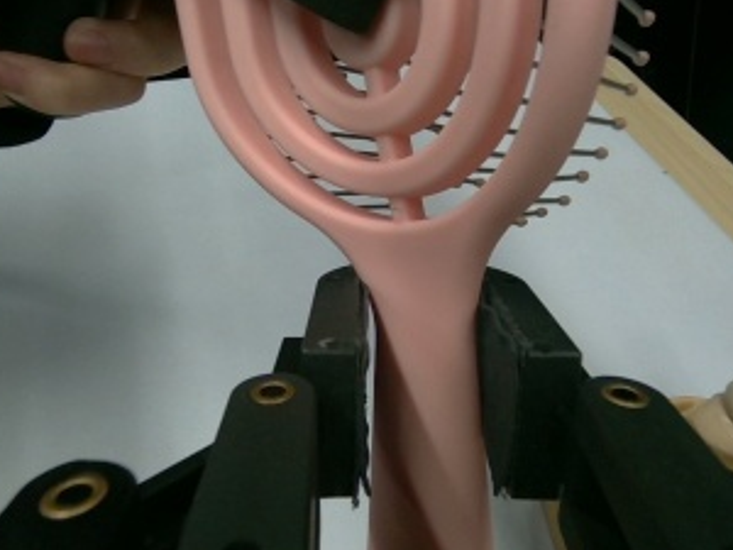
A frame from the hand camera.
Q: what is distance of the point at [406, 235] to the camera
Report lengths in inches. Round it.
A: Maybe 3 inches.
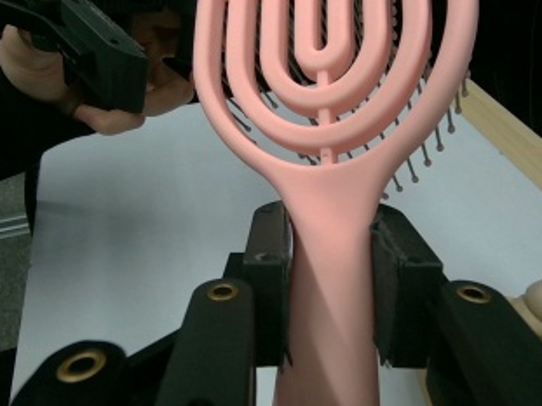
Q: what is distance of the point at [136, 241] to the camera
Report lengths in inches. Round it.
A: Maybe 14 inches.
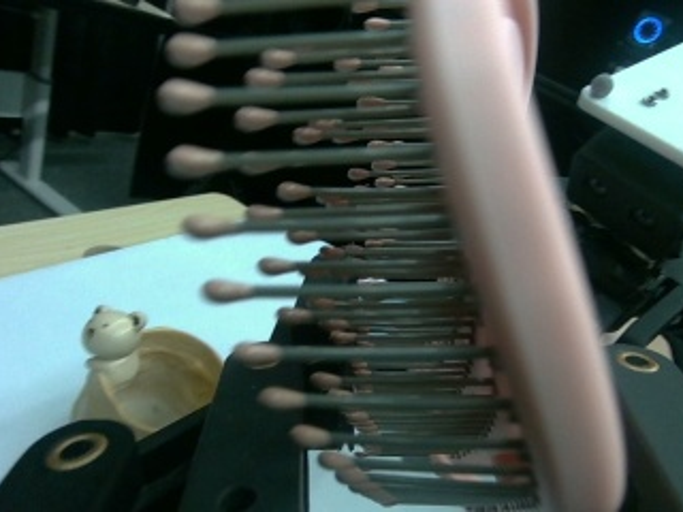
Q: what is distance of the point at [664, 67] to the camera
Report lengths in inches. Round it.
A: Maybe 6 inches.
